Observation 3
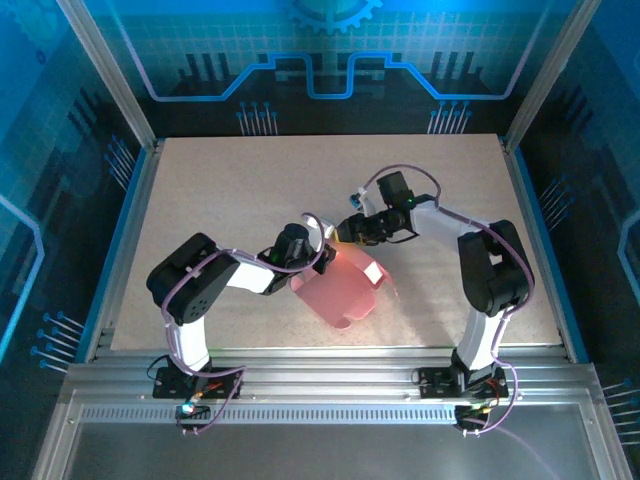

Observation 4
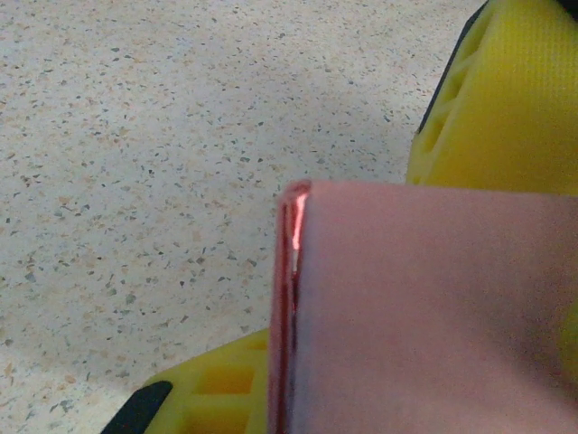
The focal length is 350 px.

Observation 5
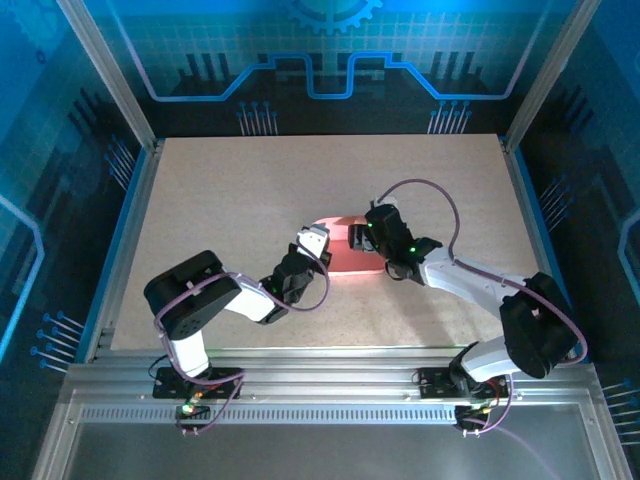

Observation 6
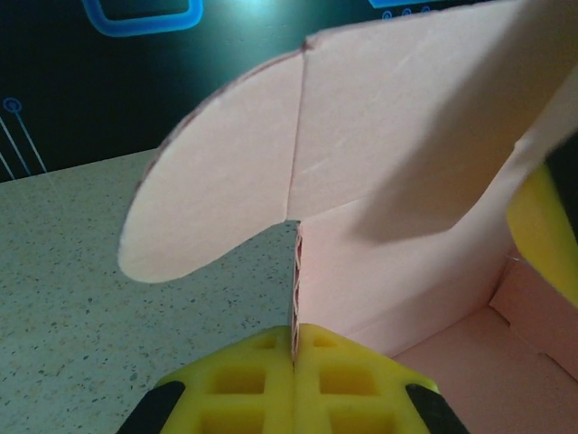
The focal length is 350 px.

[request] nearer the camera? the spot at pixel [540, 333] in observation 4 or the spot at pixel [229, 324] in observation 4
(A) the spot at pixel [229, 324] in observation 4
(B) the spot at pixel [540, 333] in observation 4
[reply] B
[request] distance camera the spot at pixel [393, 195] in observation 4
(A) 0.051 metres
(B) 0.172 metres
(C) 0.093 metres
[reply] A
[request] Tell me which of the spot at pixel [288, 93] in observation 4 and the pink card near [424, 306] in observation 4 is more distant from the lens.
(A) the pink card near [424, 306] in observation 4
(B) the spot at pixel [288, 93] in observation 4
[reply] B
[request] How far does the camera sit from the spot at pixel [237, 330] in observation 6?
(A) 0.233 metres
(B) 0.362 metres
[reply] A
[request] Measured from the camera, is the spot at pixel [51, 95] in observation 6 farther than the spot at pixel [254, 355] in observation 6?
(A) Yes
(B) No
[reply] A
